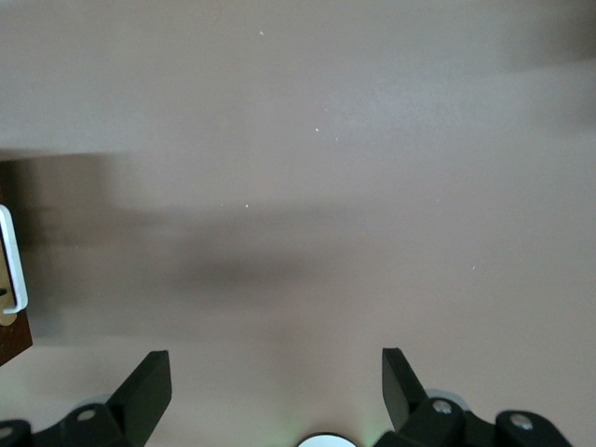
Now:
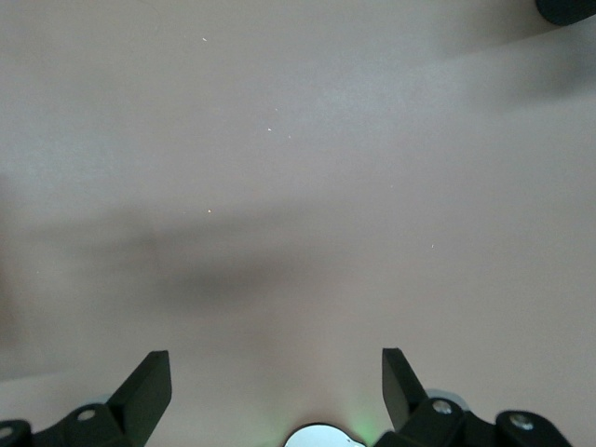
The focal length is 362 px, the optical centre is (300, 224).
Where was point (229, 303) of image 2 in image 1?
[256, 300]
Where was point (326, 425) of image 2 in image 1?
[338, 436]
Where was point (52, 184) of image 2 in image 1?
[99, 163]
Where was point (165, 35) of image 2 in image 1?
[223, 26]
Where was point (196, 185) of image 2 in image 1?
[236, 179]
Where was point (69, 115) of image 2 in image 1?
[122, 97]
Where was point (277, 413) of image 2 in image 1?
[291, 417]
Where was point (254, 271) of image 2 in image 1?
[285, 271]
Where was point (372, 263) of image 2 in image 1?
[407, 277]
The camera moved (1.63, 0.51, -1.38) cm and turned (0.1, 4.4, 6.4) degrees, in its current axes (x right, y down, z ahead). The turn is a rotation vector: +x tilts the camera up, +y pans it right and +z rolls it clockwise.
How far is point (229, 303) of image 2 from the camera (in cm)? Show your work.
Same point in image 1: (256, 300)
Lens distortion: small
With the camera's turn undone = (256, 300) rotated by (-0.1, -4.4, -6.4) degrees = (236, 308)
Disparity in x = 236 - 229 = 7 px, too small to triangulate
Estimated depth ≈ 65.8 cm
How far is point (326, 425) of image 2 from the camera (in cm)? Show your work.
Same point in image 1: (338, 436)
Lens distortion: small
With the camera's turn undone = (338, 436) rotated by (-0.1, -4.4, -6.4) degrees = (333, 431)
Disparity in x = 333 - 326 = 7 px, too small to triangulate
Estimated depth ≈ 71.1 cm
